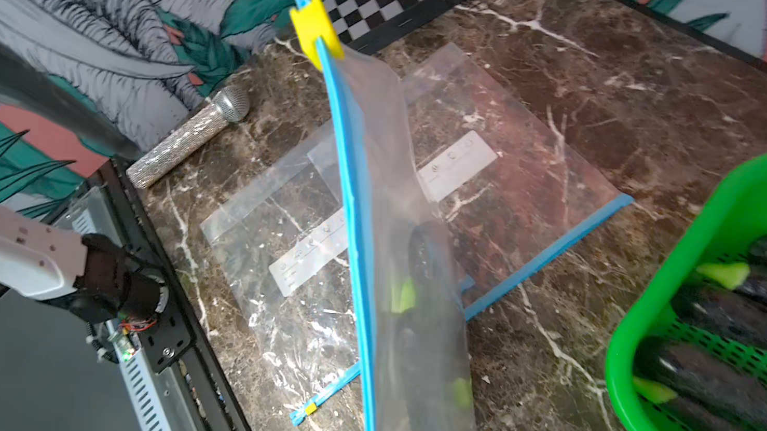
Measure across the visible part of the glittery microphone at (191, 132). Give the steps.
True size ~ 23.6 cm
Opposite edges: (129, 178), (246, 93)
Size in the image = sqrt((246 - 129)**2 + (178 - 93)**2) = 145 px
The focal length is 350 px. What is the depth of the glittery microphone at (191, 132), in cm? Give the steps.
Distance from the camera = focal length * true size / size in the image = 350 * 23.6 / 145 = 57.0 cm
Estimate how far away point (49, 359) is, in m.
0.550
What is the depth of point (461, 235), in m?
0.429
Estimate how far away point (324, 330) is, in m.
0.442
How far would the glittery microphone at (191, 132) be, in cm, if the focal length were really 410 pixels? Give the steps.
Distance from the camera = focal length * true size / size in the image = 410 * 23.6 / 145 = 66.7 cm
